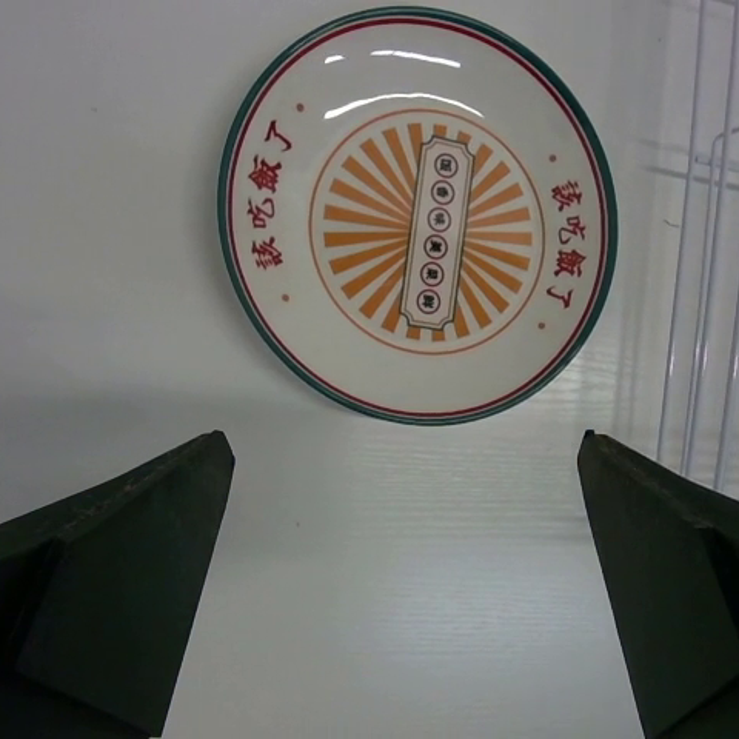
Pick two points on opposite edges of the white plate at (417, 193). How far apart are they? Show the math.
Physical size: about 19.8 cm
Edges: (219, 215), (615, 215)
Size in the image = 615 - 219 = 396 px
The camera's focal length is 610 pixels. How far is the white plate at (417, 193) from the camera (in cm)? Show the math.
Depth = focal length * physical size / size in the image = 610 * 19.8 / 396 = 30.5 cm
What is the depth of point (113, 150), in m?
0.269
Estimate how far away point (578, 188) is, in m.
0.319
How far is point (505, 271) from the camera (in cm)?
31.9
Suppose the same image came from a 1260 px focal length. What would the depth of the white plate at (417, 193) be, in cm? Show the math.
Depth = focal length * physical size / size in the image = 1260 * 19.8 / 396 = 63.0 cm
